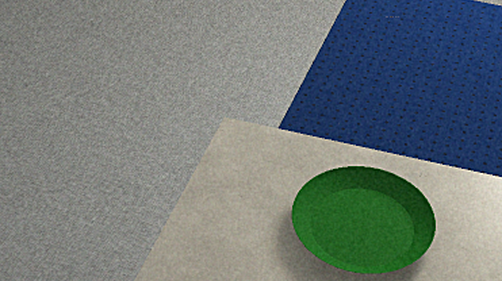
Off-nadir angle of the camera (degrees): 48°
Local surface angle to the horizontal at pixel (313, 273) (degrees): 0°
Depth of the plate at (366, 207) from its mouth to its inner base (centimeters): 1.7 centimeters
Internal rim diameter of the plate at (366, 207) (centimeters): 17.5 centimeters
